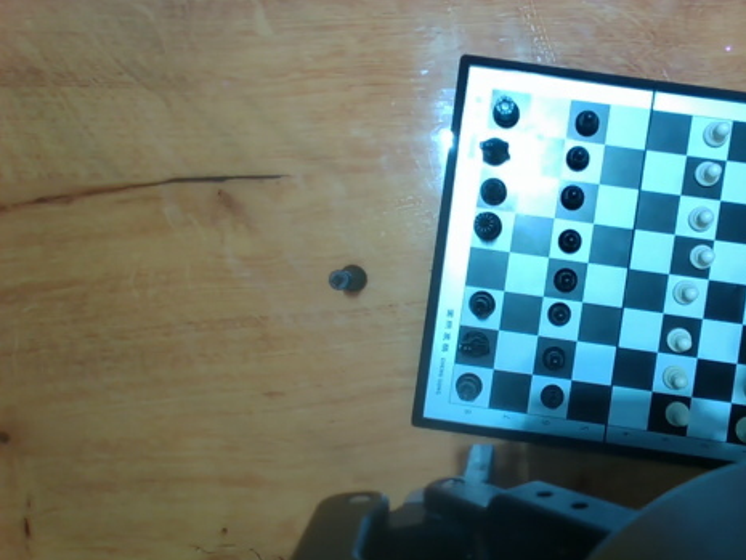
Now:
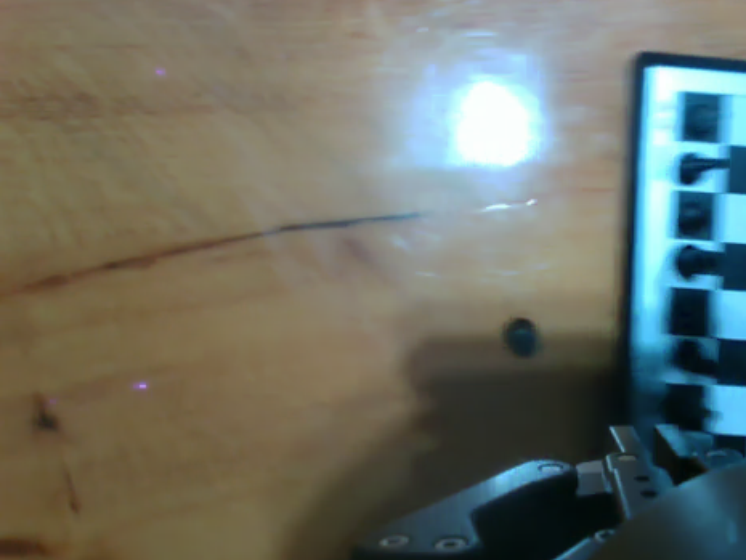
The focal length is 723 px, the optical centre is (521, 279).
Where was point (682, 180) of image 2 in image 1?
[491, 161]
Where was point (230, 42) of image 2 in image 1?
[146, 34]
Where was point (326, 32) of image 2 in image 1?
[220, 30]
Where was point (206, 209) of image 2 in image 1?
[116, 160]
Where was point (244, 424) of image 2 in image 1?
[129, 332]
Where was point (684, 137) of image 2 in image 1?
[494, 125]
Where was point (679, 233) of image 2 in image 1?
[485, 204]
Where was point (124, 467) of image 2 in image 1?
[35, 358]
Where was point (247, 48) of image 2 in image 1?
[159, 39]
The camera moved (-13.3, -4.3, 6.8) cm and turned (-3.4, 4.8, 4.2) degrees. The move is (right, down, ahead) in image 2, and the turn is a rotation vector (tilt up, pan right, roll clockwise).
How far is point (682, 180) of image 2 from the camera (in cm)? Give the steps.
Same point in image 1: (491, 161)
Lens distortion: small
With the camera's turn undone = (491, 161) rotated by (3.4, -4.8, -4.2) degrees = (419, 120)
Parallax in x = 419 - 682 = -263 px
Pixels from centre = 419 - 521 = -102 px
Depth = (focal length · move right - pixels from centre · move ahead) / parallax = (723 · (-13.3) - (-102) · 6.8) / (-263) = (-9615.9 - (-693.6)) / (-263) = -8922.3 / (-263) = 33.9 cm
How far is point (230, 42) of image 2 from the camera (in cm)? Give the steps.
Same point in image 1: (146, 34)
Lens distortion: small
With the camera's turn undone = (146, 34) rotated by (3.4, -4.8, -4.2) degrees = (36, 4)
Parallax in x = 36 - 230 = -194 px
Pixels from centre = 36 - 521 = -485 px
Depth = (focal length · move right - pixels from centre · move ahead) / parallax = (723 · (-13.3) - (-485) · 6.8) / (-194) = (-9615.9 - (-3298)) / (-194) = -6317.9 / (-194) = 32.6 cm
